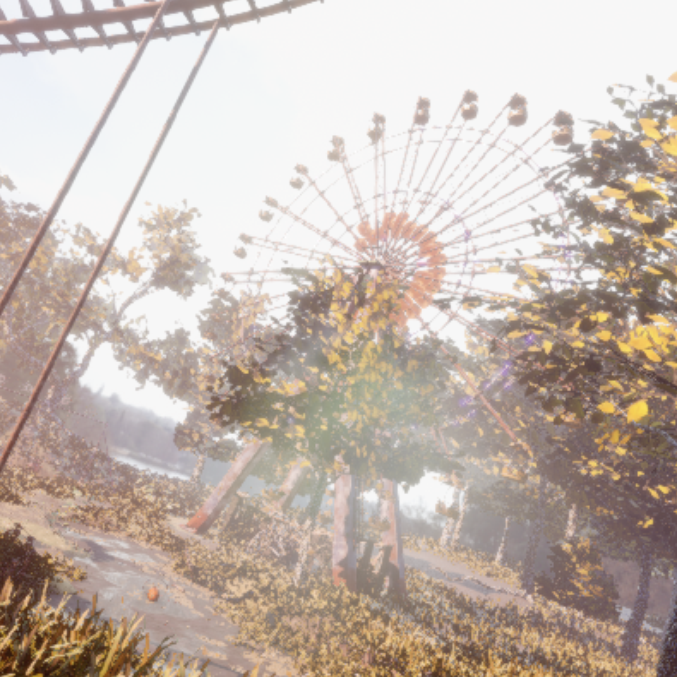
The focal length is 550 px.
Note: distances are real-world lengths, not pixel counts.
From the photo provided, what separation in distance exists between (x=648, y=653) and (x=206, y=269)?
63476mm

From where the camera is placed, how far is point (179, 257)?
217 ft

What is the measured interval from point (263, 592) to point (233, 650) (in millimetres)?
7815

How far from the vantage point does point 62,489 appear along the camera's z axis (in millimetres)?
39958

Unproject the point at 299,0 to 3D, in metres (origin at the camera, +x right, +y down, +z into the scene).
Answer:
(-1.15, -9.57, 14.87)

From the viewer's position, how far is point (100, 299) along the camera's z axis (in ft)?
217

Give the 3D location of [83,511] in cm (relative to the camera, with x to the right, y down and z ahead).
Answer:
(-1708, 1141, 3635)

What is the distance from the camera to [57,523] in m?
32.1

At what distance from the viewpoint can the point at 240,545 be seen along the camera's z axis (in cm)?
4424

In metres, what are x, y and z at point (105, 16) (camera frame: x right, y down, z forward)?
(-6.39, -8.81, 14.08)

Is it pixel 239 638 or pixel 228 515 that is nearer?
pixel 239 638

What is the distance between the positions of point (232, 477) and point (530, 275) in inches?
1252

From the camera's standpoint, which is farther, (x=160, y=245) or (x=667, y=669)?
(x=160, y=245)

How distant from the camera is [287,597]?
27362mm

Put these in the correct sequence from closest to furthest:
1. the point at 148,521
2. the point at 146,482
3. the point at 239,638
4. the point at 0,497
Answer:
the point at 239,638
the point at 0,497
the point at 148,521
the point at 146,482

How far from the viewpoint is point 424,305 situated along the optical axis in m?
50.5

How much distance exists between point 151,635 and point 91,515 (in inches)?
765

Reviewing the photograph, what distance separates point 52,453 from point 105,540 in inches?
1133

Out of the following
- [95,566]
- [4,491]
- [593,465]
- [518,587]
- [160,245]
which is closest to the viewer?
[95,566]

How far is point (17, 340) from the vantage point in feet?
194

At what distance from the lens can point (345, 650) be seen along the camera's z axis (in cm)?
2130

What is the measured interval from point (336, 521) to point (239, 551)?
26.8 ft

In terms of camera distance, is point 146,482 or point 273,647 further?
point 146,482
